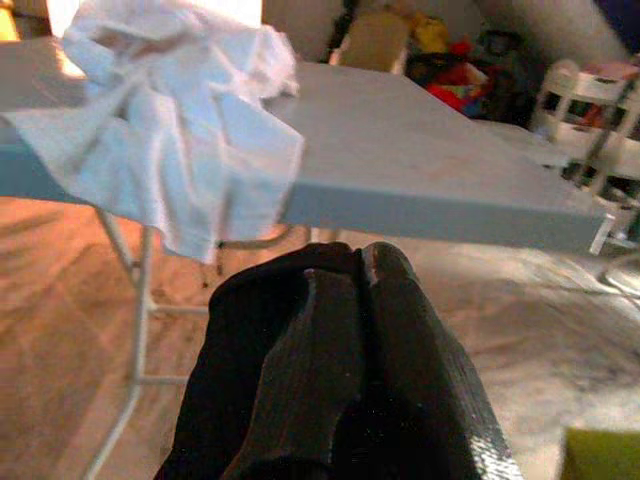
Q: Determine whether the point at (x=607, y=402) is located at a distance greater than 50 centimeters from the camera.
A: yes
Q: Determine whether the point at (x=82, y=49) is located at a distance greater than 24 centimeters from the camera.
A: yes
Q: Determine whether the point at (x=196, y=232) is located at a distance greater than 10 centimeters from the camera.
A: yes
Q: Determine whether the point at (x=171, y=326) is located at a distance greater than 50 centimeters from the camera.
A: yes
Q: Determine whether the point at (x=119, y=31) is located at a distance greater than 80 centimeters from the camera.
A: no
